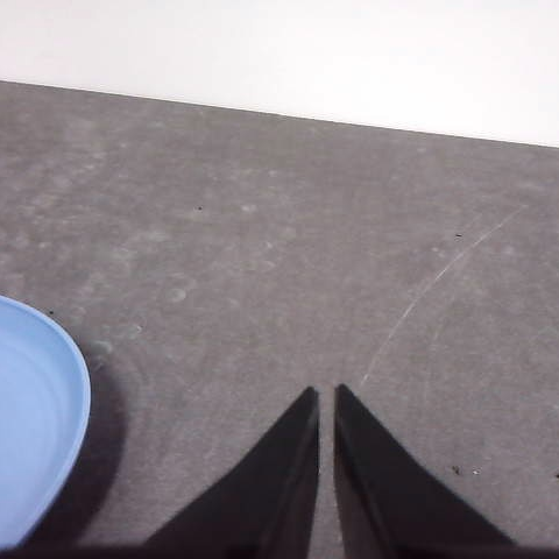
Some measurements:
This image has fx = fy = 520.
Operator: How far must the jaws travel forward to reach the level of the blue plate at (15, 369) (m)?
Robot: About 0.131 m, forward only.
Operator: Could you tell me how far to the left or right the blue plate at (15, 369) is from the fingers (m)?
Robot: 0.158 m to the left.
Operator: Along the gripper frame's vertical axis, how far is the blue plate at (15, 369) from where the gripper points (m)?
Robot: Go 0.069 m down.
